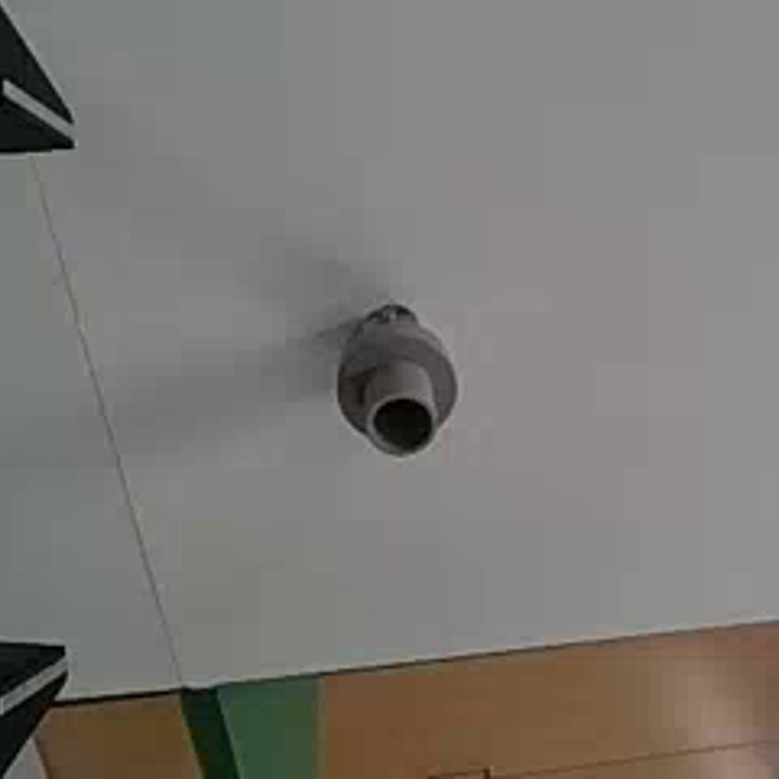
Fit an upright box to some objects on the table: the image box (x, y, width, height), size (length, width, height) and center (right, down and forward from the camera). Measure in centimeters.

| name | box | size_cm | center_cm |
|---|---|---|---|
| gray metal cylinder | [338, 305, 120, 153] | [6.3, 6.0, 11.4] | [0.3, -1.3, 40.8] |

